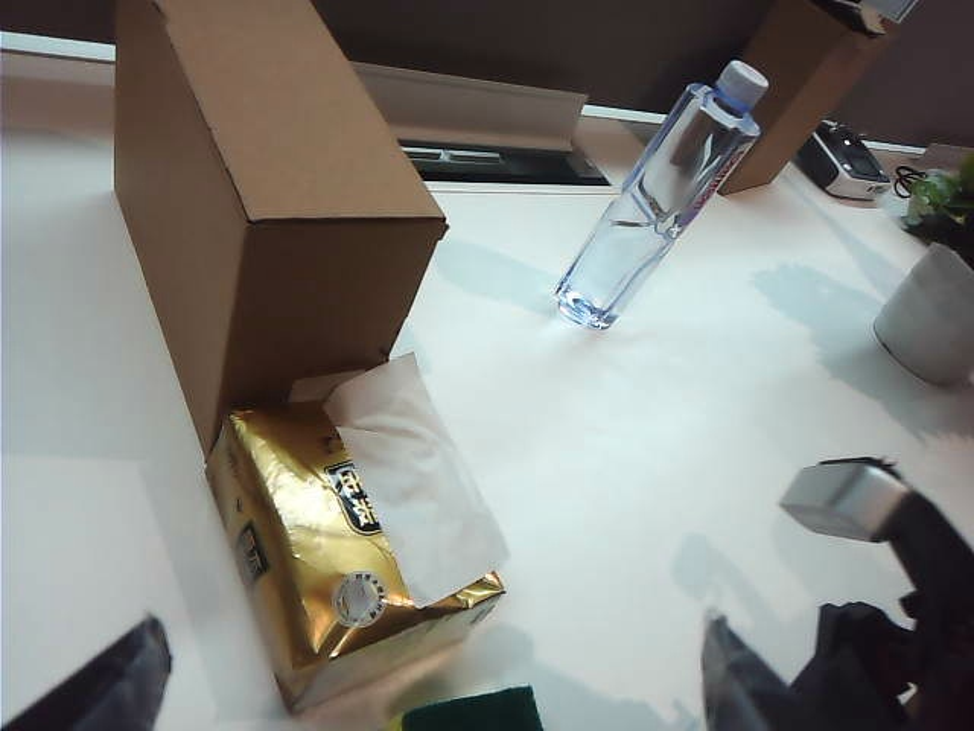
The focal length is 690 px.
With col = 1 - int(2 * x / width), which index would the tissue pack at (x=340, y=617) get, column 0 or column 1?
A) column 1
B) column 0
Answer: A
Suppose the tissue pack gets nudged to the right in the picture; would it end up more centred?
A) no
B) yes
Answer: B
